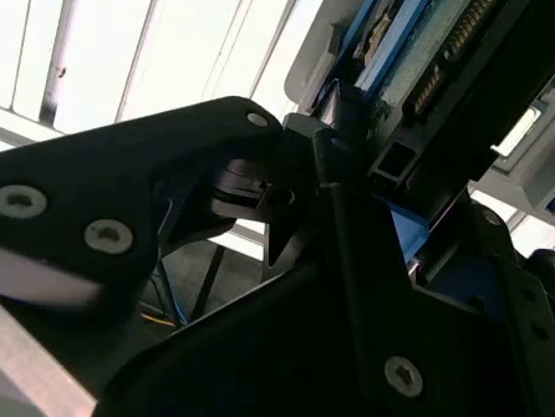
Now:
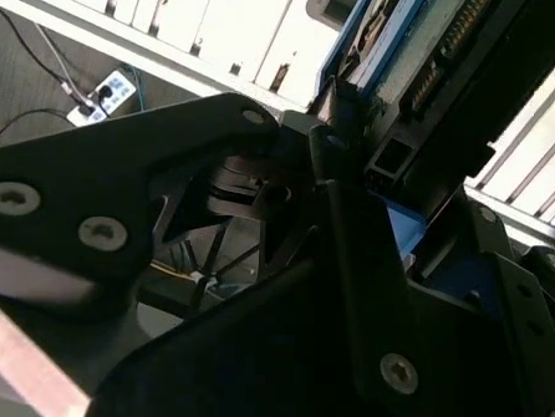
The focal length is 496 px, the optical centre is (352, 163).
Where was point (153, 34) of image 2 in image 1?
[49, 120]
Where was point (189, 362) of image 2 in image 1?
on the gripper
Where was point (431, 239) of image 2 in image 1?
moved
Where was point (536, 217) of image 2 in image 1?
out of view
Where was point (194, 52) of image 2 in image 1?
hidden
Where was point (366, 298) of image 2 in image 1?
on the gripper
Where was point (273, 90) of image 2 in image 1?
hidden
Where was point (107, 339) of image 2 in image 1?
on the gripper
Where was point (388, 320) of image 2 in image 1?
on the gripper
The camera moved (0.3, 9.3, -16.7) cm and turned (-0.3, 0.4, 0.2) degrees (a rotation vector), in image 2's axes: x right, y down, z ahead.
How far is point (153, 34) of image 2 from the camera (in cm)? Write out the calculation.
Same point in image 1: (49, 120)
Lens distortion: small
Corrected for the turn = (49, 120) rotated by (0.3, -0.4, -0.2) degrees = (44, 118)
Shift in x = 44 − 153 = -109 px
Pixels from centre = 44 − 352 = -308 px
Depth = (focal length × move right − pixels from centre × move ahead) ÷ shift = (496 × 0.3 − (-308) × (-16.7)) ÷ (-109) = (148.8 − 5143.6) ÷ (-109) = -4994.8 ÷ (-109) = 45.8 cm
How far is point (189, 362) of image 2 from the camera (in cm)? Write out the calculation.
Same point in image 1: it moves with the camera, so can't triangulate
Depth by eye ≈ 6.1 cm
